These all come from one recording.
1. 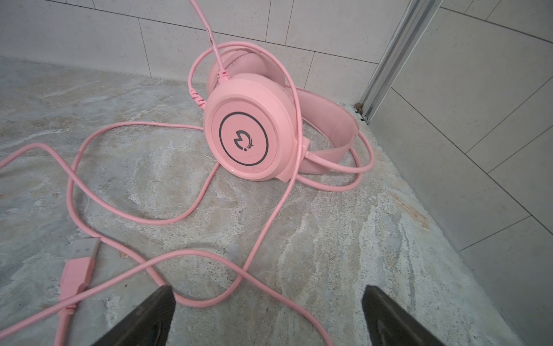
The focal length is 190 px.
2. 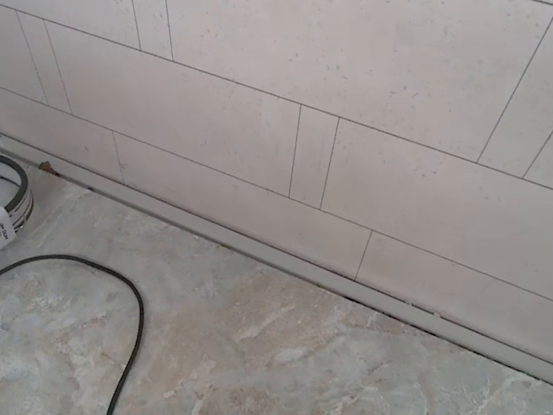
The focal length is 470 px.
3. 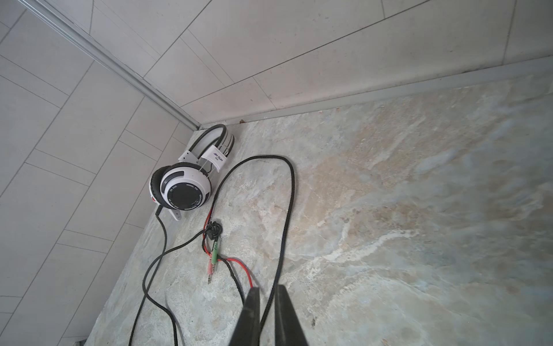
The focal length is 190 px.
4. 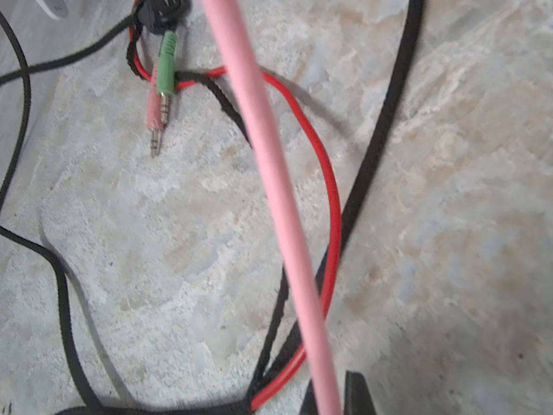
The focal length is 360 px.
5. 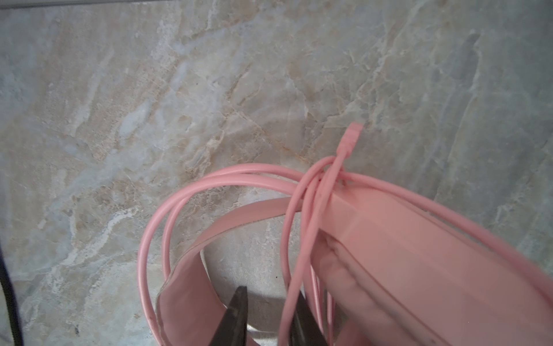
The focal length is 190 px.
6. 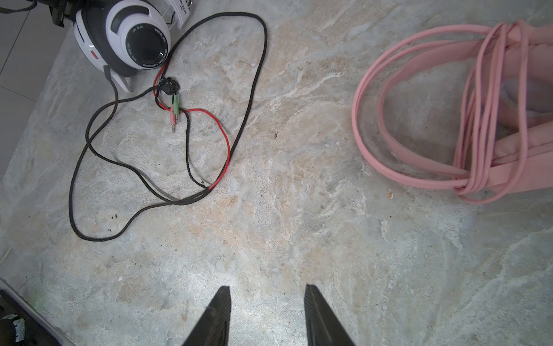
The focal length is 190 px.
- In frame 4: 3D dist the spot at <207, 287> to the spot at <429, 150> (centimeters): 10
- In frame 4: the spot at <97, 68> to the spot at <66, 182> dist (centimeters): 8
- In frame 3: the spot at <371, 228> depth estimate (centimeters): 21
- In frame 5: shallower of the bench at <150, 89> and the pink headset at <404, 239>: pink headset
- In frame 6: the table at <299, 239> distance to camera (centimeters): 27
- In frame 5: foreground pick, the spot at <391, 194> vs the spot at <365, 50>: spot at <391, 194>
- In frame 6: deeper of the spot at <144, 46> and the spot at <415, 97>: spot at <144, 46>
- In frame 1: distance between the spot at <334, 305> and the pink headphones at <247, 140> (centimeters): 16
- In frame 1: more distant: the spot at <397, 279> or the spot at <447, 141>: spot at <447, 141>
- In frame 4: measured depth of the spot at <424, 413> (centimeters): 9
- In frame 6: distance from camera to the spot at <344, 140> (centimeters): 28
